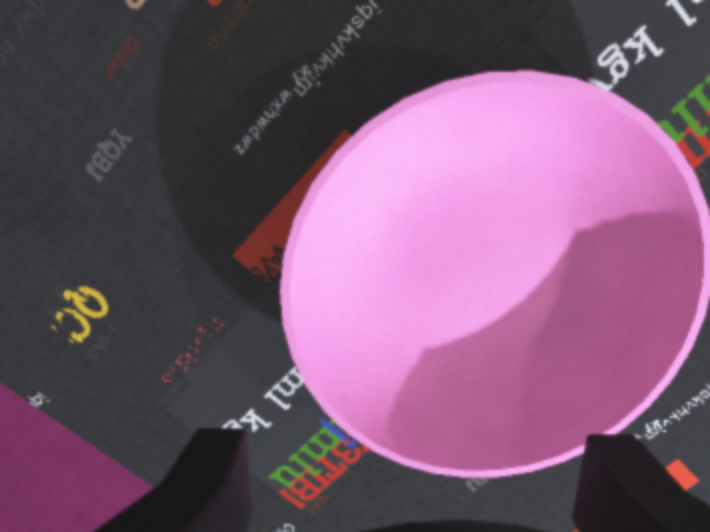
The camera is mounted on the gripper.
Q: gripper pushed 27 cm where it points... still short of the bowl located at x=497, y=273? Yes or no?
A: no
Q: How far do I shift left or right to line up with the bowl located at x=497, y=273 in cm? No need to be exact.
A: right by 4 cm
